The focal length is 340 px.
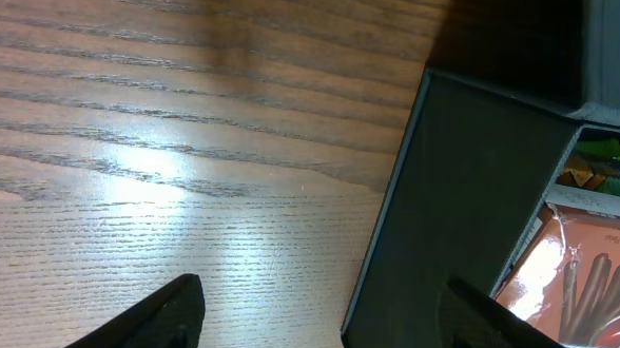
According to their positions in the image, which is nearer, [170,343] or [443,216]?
[170,343]

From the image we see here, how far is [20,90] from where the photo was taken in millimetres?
131

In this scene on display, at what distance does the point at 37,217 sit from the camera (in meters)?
0.155

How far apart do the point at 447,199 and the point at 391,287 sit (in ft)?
0.209

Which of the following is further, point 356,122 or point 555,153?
point 356,122

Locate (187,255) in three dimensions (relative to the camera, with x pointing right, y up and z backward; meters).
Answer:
(-0.064, -0.043, -0.180)

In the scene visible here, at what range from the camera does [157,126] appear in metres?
0.147

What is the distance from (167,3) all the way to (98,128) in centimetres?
5.8

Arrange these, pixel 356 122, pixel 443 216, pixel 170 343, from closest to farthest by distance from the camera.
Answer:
pixel 170 343 → pixel 443 216 → pixel 356 122

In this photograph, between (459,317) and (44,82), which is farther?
(44,82)

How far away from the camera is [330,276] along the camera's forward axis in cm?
20.9

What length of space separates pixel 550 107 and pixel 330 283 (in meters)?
0.154

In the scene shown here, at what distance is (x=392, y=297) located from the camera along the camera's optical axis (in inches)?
7.05

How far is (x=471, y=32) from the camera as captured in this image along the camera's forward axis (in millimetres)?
158

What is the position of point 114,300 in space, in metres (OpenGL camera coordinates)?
(-0.104, -0.067, -0.184)

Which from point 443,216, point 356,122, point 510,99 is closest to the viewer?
point 510,99

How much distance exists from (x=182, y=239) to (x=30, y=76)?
93mm

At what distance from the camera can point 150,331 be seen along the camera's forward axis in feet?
0.233

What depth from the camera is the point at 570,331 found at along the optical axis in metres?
0.120

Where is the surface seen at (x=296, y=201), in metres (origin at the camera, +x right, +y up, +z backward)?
(-0.007, -0.015, -0.180)

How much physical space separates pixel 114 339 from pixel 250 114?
4.27 inches

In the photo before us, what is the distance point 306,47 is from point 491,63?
9.5 centimetres

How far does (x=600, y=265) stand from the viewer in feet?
0.349
